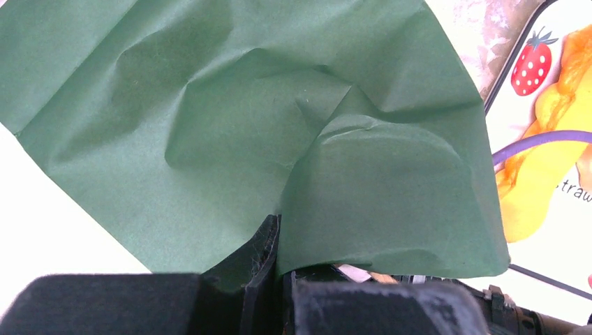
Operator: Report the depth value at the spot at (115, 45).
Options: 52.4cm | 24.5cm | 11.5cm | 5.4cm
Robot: 24.5cm
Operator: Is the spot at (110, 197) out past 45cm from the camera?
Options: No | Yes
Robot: No
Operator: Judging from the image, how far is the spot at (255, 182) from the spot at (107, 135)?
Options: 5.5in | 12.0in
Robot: 5.5in
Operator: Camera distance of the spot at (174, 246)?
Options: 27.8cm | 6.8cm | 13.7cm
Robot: 27.8cm
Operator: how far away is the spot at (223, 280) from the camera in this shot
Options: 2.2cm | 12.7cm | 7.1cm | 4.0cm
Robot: 7.1cm
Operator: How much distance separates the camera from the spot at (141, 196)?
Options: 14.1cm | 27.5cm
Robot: 27.5cm
